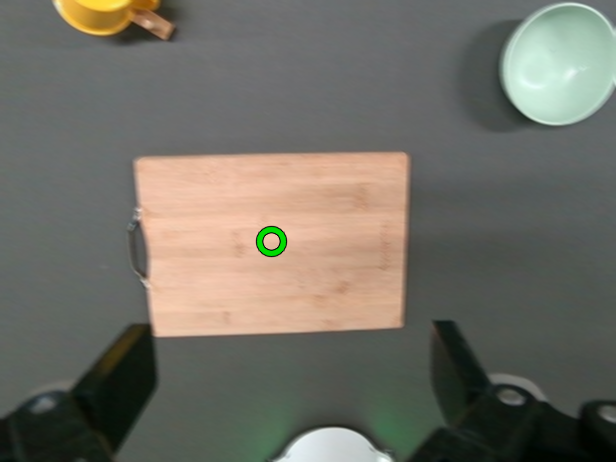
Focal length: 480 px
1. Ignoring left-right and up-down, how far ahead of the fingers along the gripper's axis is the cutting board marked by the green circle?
43 cm
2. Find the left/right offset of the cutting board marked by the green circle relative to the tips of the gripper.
left by 6 cm
